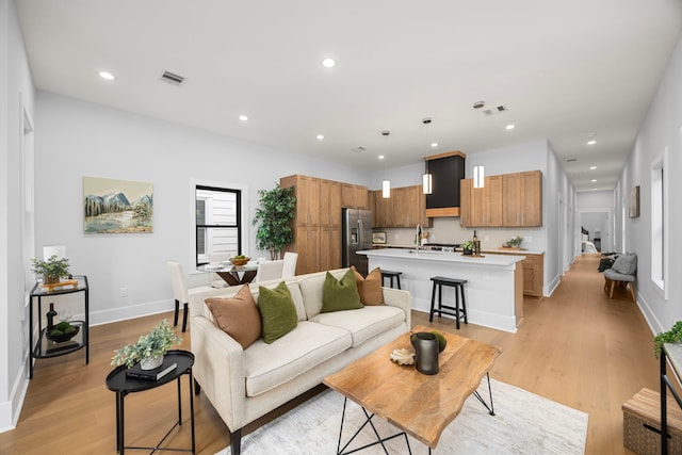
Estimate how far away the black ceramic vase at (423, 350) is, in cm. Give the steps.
Endpoints: (424, 331), (426, 374)
Real size: about 26.4 cm
Size in pixels = sqrt((426 - 424)^2 + (374 - 331)^2) = 43 px
Focal length: about 290 px
Distance = focal length * real size / size in pixels = 290 * 26.4 / 43 = 178.0 cm
